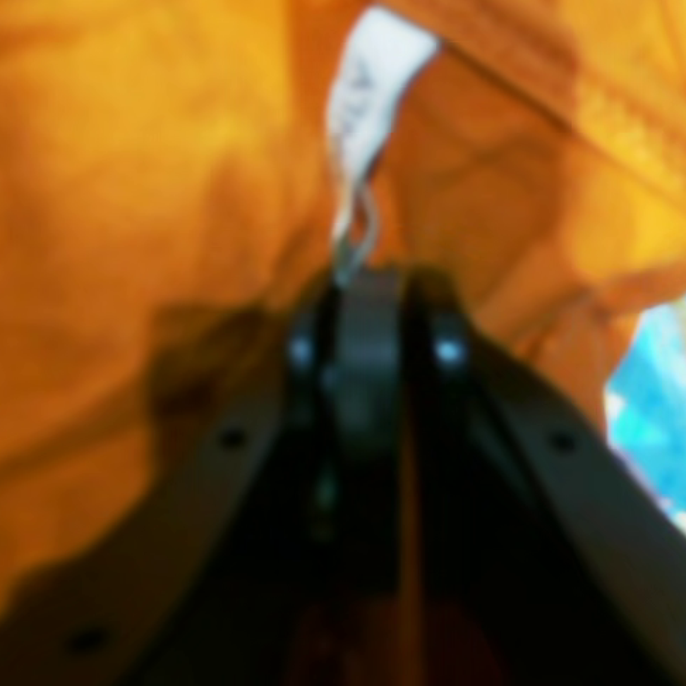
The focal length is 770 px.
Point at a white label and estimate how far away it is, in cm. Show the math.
Position in the image: (387, 54)
Edges: (333, 230), (400, 17)
Size in the image = √((400 − 333)² + (230 − 17)²) = 223 px
Actual size ≈ 3.5 cm
Depth = focal length × actual size / size in the image = 770 × 3.5 / 223 = 12.1 cm
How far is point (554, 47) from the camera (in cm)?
12.3
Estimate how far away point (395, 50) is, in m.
0.12
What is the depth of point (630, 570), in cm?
6.6
